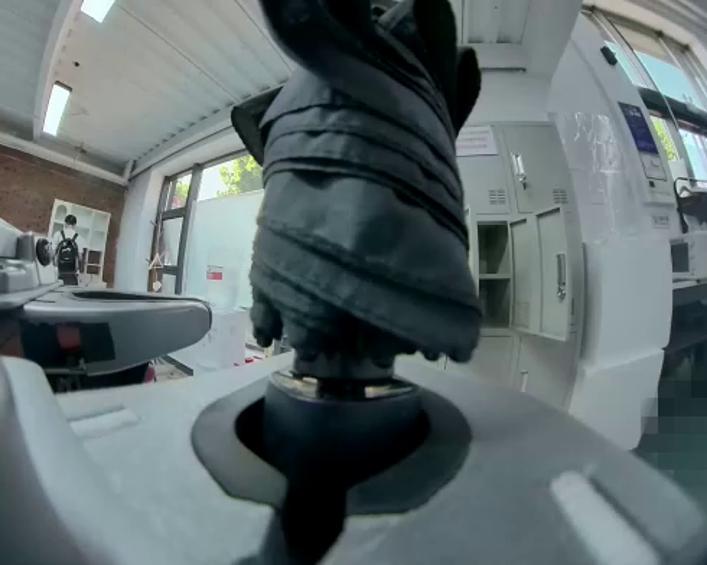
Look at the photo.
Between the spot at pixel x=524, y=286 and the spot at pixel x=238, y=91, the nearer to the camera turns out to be the spot at pixel x=524, y=286.
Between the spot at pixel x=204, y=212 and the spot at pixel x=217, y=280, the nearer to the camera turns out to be the spot at pixel x=217, y=280.
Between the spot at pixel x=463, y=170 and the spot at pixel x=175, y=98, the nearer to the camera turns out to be the spot at pixel x=463, y=170.
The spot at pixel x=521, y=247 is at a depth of 71 cm.
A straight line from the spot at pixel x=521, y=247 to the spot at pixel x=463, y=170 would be 39 cm long.
